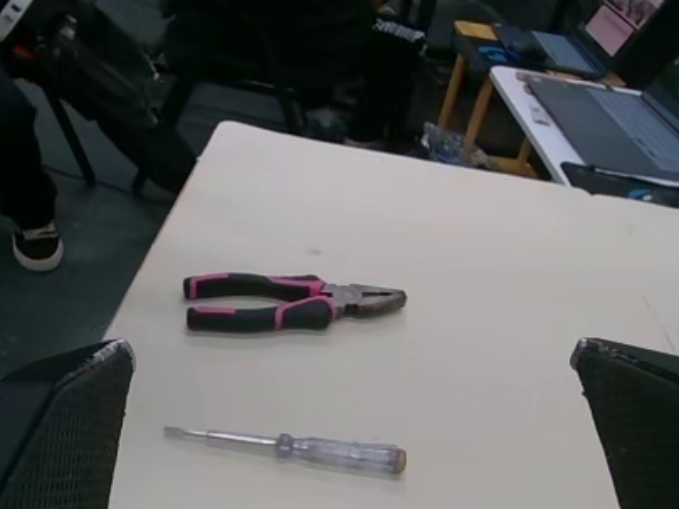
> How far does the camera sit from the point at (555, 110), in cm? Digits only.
116.7
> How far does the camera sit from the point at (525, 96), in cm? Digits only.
122.6
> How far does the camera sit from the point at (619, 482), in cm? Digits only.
9.5
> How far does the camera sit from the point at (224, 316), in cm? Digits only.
41.4
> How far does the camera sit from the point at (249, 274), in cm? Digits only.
45.3
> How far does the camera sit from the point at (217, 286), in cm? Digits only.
44.1
